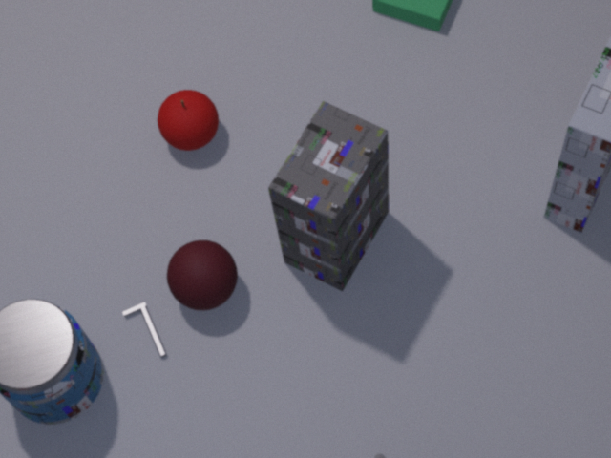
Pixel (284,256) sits 1135 millimeters from the camera.
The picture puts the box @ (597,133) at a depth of 983 millimeters.
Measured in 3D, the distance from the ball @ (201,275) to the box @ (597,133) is 363 millimeters.
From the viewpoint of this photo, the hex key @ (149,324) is 1129 millimeters away.
